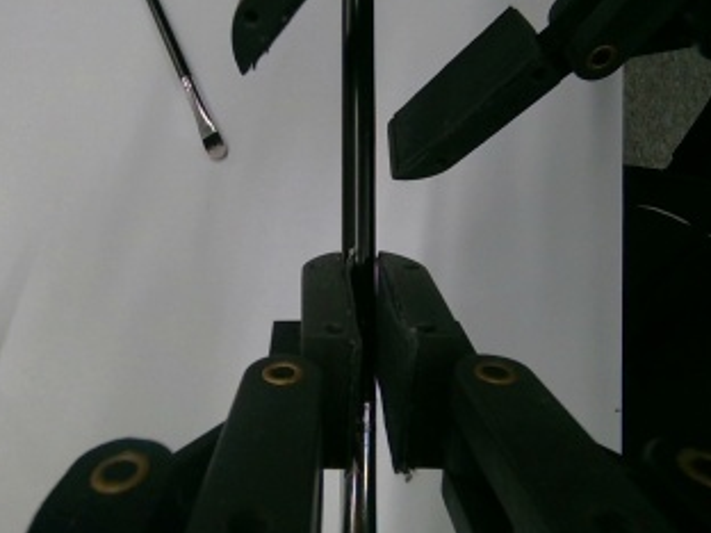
relative depth the surface at x=383, y=212 wrt the surface at x=219, y=484 (inches):
7.5
distance camera to the surface at x=55, y=140 (inches):
10.2
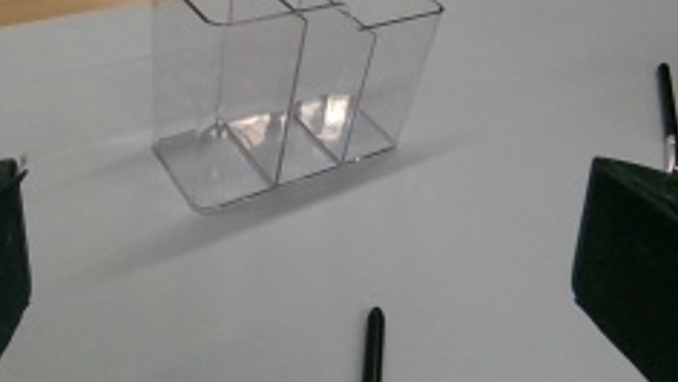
relative depth the surface at x=377, y=185 wrt the surface at x=337, y=308 (inches):
2.5
distance camera to the surface at x=604, y=107 (inches):
17.1
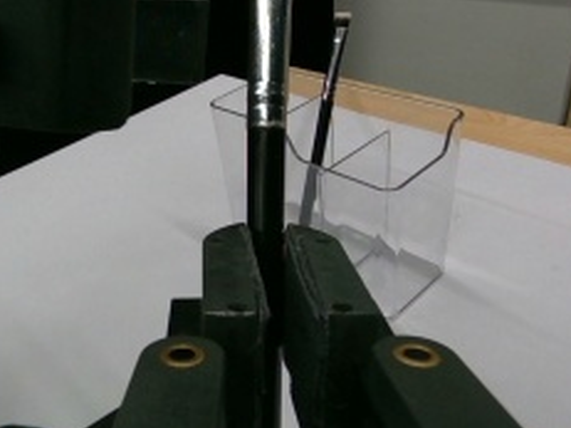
relative depth the surface at x=16, y=288 wrt the surface at x=255, y=65 (inches):
10.3
distance camera to the surface at x=532, y=377 (inches):
10.4
